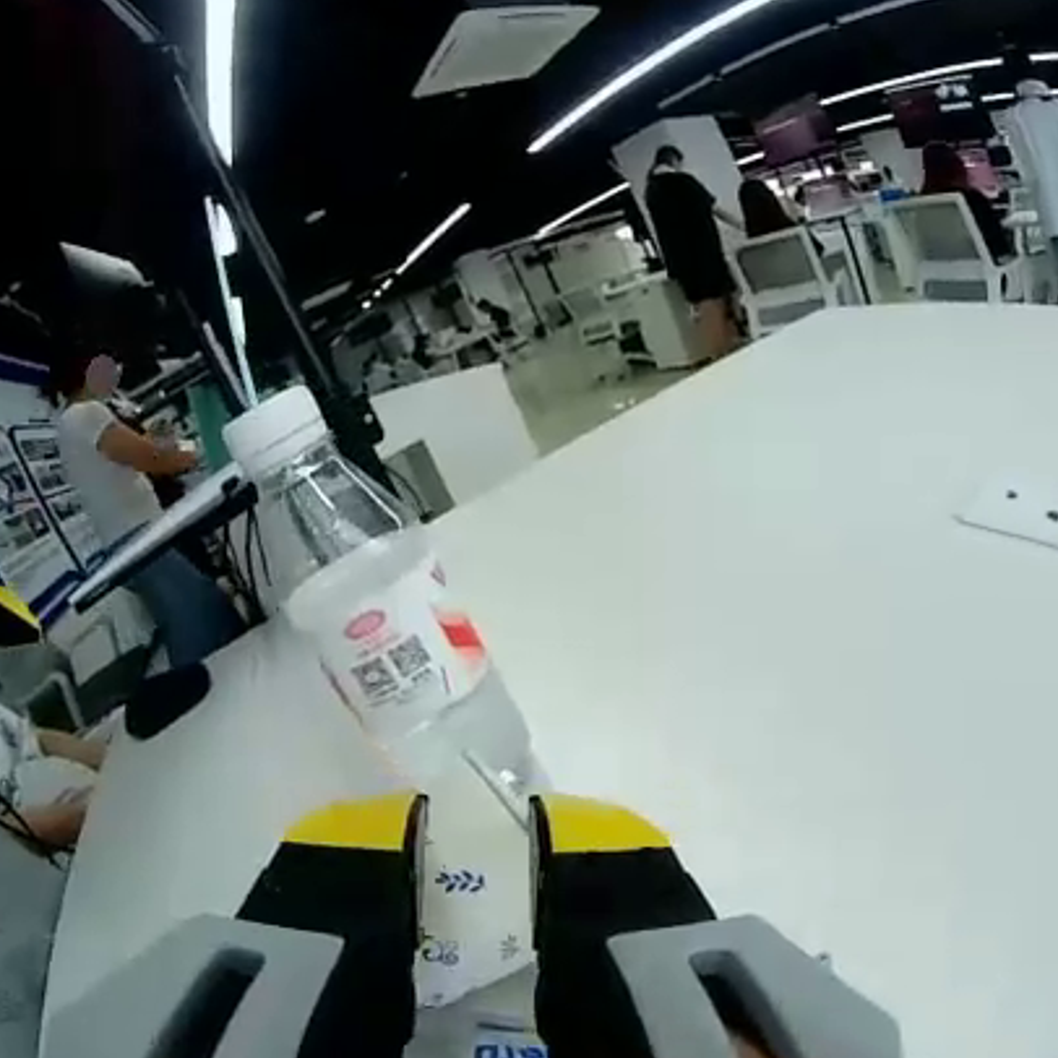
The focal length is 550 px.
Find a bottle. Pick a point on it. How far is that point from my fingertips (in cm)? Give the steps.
Where the fingertips would meet: at (516, 775), depth ≈ 12.8 cm
Bottle: at (350, 558), depth ≈ 16.2 cm
Ahead = object depth - fingertip depth = 16.2 - 12.8 = 3.4 cm
Right of the fingertips ≈ -4.8 cm
Down from the fingertips ≈ -5.3 cm
Straight-line distance = √(ahead² + right² + down²) = √(3.4² + (-4.8)² + (-5.3)²) = 7.9 cm
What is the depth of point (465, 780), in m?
0.146
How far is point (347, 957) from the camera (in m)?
0.057
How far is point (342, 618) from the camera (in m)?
0.163
